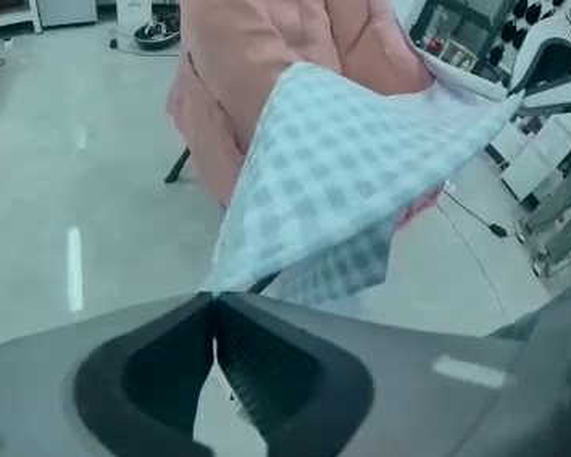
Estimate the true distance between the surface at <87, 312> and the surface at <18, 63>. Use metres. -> 1.753 metres.
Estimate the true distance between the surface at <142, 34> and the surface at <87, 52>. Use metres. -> 0.429 metres.
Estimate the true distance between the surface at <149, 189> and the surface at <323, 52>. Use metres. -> 0.717 metres.
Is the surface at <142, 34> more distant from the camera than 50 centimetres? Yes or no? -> Yes.
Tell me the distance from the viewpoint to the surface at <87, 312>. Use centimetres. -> 50.7 centimetres.
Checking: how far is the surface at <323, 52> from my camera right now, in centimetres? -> 59.5 centimetres.
